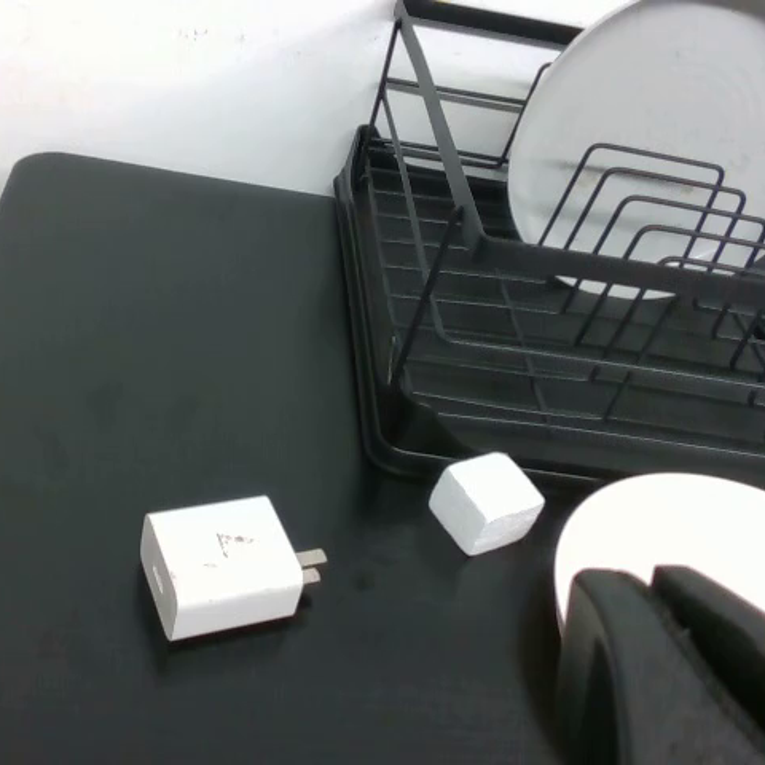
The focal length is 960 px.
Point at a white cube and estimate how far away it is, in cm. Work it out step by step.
Position in the image: (486, 502)
Edge pixels: (456, 463), (516, 541)
Apparent span = √((516 - 456)² + (541 - 463)²) = 98 px
True span ≈ 4.5 cm
Distance from the camera = focal length × true span / apparent span = 960 × 4.5 / 98 = 44.1 cm
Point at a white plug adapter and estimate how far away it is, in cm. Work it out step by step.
Position in the image: (225, 569)
Edge pixels: (146, 580), (292, 550)
Apparent span = √((292 - 146)² + (580 - 550)²) = 149 px
True span ≈ 5.9 cm
Distance from the camera = focal length × true span / apparent span = 960 × 5.9 / 149 = 38.0 cm
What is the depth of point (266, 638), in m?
0.380
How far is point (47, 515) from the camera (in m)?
0.408
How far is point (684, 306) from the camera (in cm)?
62.6
